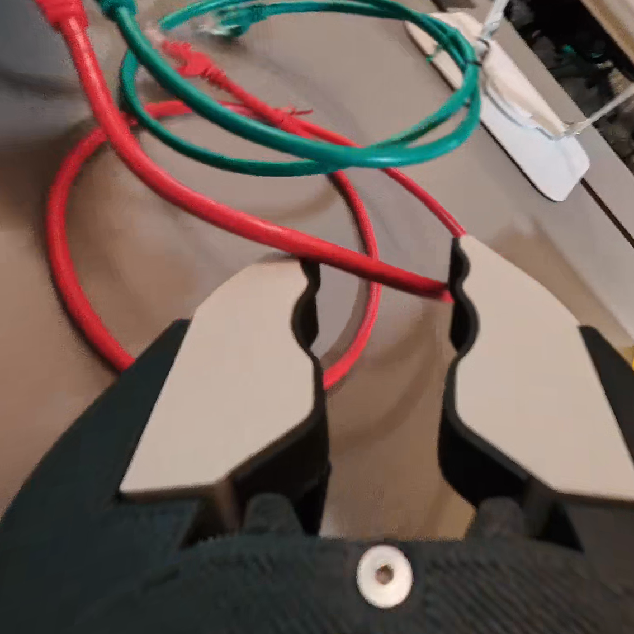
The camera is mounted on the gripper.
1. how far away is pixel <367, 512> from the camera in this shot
It's about 18.5 cm away.
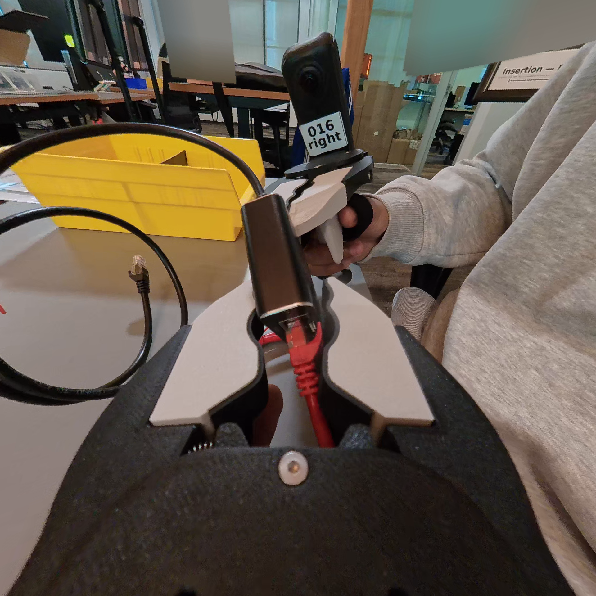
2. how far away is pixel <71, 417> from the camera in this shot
It's about 17.3 cm away.
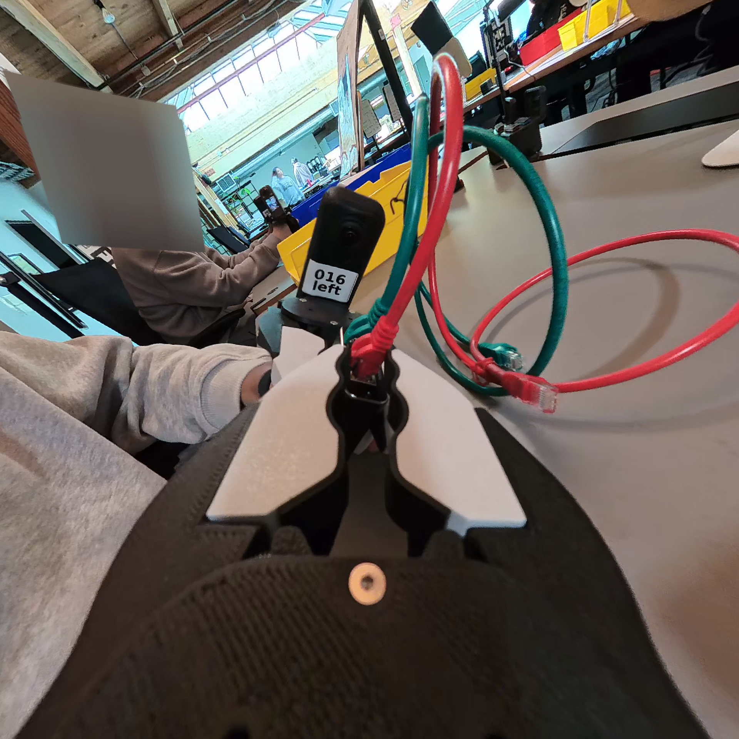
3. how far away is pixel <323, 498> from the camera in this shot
It's about 7.0 cm away.
